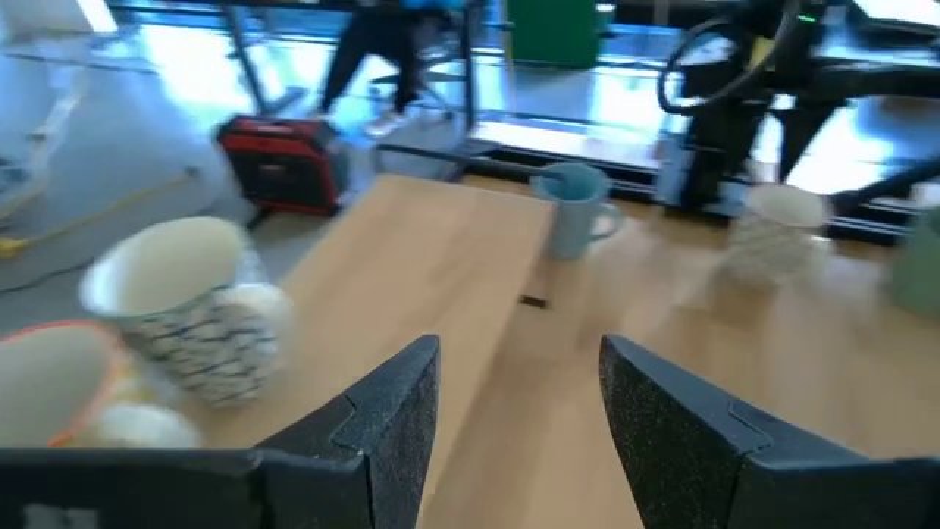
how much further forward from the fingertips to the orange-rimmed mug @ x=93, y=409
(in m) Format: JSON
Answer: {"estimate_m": 0.069}
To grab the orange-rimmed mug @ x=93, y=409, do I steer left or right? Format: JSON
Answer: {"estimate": "left"}
